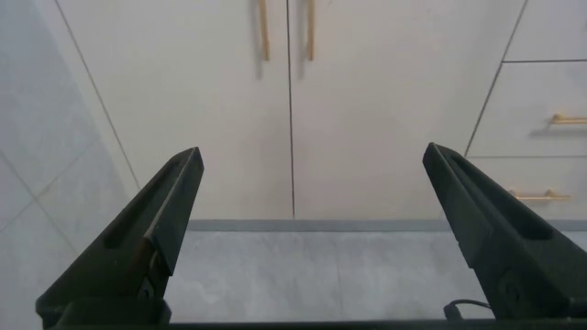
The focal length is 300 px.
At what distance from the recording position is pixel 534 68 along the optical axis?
0.56 meters

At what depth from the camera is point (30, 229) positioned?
20.25 inches

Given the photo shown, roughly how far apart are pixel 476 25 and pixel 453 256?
1.975ft

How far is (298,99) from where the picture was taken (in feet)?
1.99

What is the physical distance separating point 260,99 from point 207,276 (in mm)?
509

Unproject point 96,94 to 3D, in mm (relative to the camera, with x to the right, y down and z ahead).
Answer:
(-400, -157, 606)

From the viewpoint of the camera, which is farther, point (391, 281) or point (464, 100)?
point (391, 281)

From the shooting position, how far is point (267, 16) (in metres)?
0.51

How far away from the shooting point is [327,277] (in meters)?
0.80

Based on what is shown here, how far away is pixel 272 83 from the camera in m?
0.59

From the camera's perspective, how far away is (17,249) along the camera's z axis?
0.49m

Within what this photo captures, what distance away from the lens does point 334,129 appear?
25.46 inches

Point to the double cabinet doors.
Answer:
[290,101]

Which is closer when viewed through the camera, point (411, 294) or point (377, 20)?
point (377, 20)

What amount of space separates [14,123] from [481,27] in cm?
80.3

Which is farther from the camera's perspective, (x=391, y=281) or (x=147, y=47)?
(x=391, y=281)

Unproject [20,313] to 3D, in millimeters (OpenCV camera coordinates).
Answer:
(-460, 242, 503)

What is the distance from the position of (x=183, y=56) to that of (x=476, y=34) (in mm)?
531
